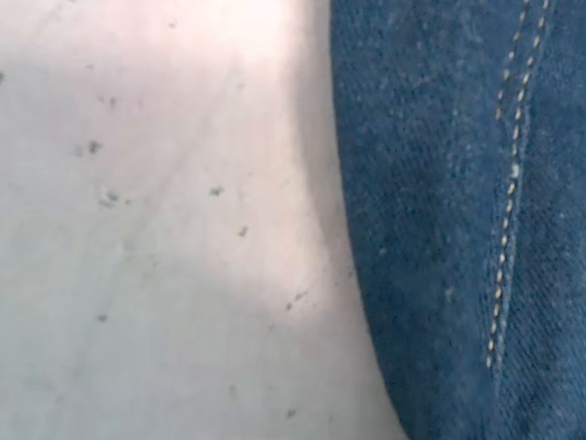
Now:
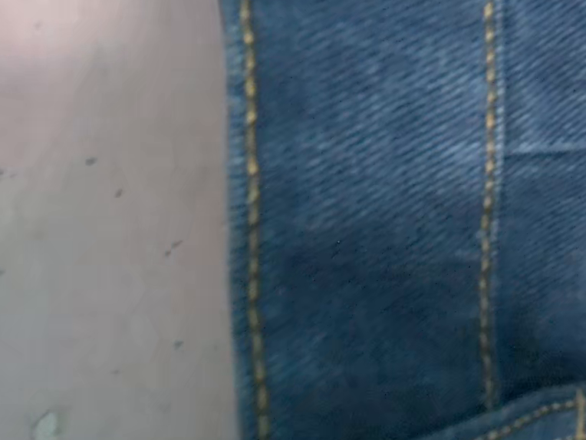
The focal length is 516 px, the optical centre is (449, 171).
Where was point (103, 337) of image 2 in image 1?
[210, 401]
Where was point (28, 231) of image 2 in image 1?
[139, 270]
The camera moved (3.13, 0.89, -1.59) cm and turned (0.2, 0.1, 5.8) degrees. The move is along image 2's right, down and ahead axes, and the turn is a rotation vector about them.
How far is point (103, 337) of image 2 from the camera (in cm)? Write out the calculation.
Match in image 1: (210, 401)
Lens distortion: small, but non-square pixels can throw off triangulation
Depth by eye ≈ 9.8 cm
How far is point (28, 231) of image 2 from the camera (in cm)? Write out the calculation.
Match in image 1: (139, 270)
Lens distortion: small, but non-square pixels can throw off triangulation
Depth by eye ≈ 9.4 cm
